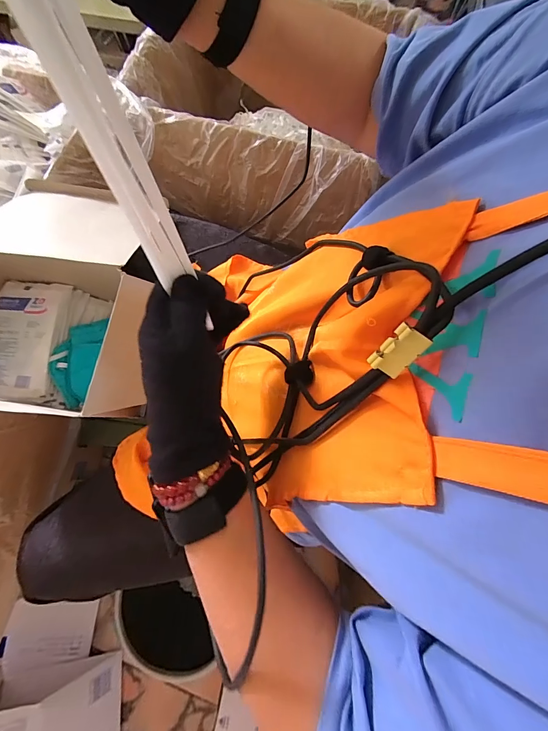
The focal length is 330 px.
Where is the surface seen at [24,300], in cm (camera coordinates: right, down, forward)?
(-39.8, -11.0, 51.2)

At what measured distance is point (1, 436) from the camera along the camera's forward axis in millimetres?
544

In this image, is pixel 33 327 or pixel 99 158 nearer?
pixel 99 158

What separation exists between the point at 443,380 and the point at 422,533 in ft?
0.257

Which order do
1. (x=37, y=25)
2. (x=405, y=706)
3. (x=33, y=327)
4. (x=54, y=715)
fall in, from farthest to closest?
(x=54, y=715)
(x=33, y=327)
(x=405, y=706)
(x=37, y=25)

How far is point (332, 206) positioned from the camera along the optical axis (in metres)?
0.582

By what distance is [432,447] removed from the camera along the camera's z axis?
0.183 meters

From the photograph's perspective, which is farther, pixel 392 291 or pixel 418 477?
pixel 392 291

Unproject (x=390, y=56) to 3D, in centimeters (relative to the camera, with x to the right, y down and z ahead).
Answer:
(9.8, -26.1, 23.9)

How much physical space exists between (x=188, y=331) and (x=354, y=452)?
0.143m

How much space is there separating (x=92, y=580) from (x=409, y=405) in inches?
19.82

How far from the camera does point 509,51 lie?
0.174 metres

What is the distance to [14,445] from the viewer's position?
55.5 cm

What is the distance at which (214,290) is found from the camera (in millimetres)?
254

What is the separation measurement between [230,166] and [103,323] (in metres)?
0.373

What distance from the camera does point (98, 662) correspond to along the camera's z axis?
0.908 meters

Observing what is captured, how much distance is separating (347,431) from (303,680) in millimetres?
147

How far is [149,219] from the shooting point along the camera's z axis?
21.8cm

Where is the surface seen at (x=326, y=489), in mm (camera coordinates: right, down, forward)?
(34, 77, 237)

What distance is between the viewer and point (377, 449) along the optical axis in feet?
0.691

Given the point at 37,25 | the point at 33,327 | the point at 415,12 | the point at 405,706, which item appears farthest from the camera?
the point at 415,12

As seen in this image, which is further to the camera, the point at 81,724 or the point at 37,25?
the point at 81,724

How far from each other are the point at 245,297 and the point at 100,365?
19.8 cm
